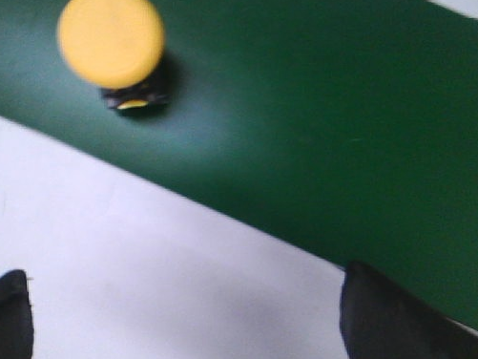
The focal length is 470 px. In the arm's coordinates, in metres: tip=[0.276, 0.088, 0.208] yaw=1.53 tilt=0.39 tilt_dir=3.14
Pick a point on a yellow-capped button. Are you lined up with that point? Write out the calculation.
Yellow-capped button: at (109, 25)
Spot straight below the gripper: (198, 233)
Error right in the image ~ -0.030 m
Error up in the image ~ 0.089 m
Image right, in the arm's axes = (cos(yaw), sin(yaw)) = (cos(1.53), sin(1.53)) = (0.041, 0.999)
Image up, in the arm's axes = (-sin(yaw), cos(yaw)) = (-0.999, 0.041)
Move = error right * image right + error up * image up = -0.030 * (0.041, 0.999) + 0.089 * (-0.999, 0.041) = (-0.090, -0.026) m
Target = tip + move = (0.276, 0.088) + (-0.090, -0.026) = (0.186, 0.062) m
Length of the move = sqrt((-0.090)**2 + (-0.026)**2) = 0.094 m
Lined up (within 0.02 m)? 0.094 >= 0.02, so no
